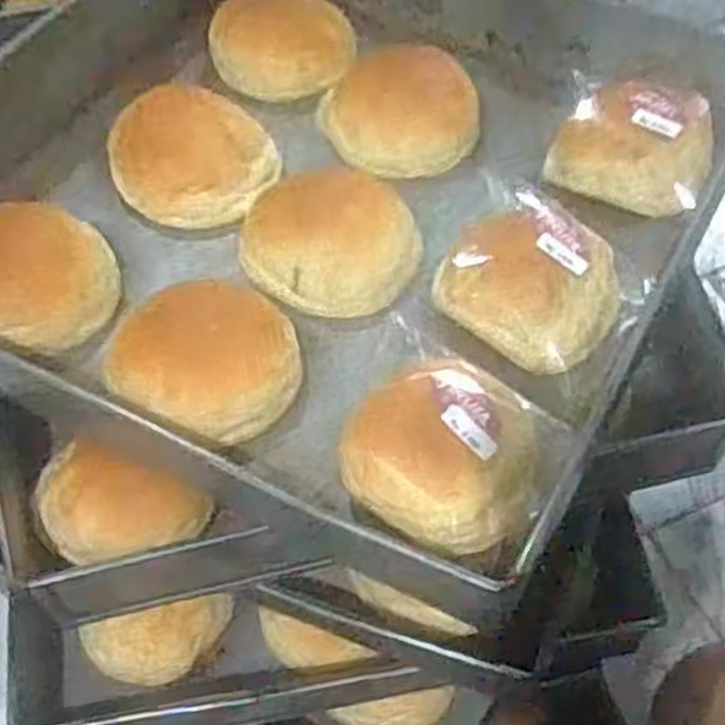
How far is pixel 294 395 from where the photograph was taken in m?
0.490

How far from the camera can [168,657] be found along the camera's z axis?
1.855 ft

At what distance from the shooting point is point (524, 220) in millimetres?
503

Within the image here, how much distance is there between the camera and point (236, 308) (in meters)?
0.480

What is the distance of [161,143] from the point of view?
0.564 m

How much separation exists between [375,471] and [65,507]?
0.561ft

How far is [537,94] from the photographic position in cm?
64.1

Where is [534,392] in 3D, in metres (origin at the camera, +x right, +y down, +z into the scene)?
(0.094, 0.019, 0.490)

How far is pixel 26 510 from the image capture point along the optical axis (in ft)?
1.638

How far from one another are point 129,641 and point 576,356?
1.067 feet

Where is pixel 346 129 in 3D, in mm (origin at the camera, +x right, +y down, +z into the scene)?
(-7, -137, 607)

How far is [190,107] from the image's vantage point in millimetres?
572

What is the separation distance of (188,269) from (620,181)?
264mm

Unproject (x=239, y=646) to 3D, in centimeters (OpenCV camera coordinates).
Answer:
(-8.3, 19.4, 59.7)

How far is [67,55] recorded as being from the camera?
625mm
